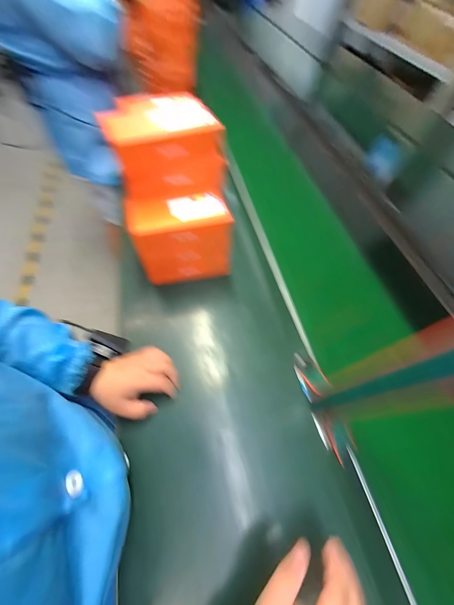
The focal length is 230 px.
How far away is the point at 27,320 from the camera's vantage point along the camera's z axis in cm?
37.3

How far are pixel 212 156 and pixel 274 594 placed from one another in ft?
2.049

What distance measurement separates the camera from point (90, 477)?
0.280 meters

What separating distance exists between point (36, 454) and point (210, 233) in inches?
15.89

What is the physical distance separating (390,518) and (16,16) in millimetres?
1421

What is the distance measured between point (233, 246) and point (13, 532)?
25.96 inches

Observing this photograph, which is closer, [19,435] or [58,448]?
[19,435]

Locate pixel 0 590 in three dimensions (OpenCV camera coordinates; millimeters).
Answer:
(-151, 192, 156)

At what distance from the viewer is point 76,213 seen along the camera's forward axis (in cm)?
148.6

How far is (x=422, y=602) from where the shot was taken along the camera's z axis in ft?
1.380

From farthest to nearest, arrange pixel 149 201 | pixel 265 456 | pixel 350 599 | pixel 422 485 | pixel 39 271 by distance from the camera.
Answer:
pixel 39 271 → pixel 422 485 → pixel 149 201 → pixel 265 456 → pixel 350 599

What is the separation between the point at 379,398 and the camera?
0.895 feet

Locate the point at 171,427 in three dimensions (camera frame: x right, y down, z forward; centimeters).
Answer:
(-10.1, 22.9, 42.7)

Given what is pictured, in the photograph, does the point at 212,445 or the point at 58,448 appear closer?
the point at 58,448

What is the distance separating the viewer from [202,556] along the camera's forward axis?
0.333m

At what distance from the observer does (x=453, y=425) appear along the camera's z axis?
1.944 ft

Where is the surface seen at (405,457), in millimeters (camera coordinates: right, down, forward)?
(462, 401, 604)

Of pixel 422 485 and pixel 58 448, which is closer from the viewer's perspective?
pixel 58 448

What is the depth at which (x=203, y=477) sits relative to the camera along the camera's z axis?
39.2 cm

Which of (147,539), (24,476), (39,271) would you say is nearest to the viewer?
(24,476)

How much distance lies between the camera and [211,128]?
40.5 centimetres

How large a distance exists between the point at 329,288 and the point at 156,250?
0.575 meters

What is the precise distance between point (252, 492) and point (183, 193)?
0.559m
